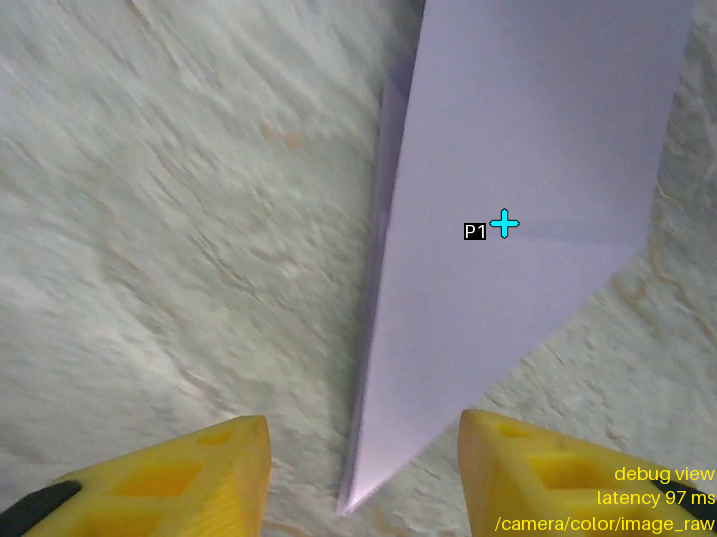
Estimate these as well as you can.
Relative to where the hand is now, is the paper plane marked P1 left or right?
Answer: right
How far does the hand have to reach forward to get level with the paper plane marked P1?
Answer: 64 millimetres
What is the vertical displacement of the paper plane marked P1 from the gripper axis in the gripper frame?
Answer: up 25 millimetres
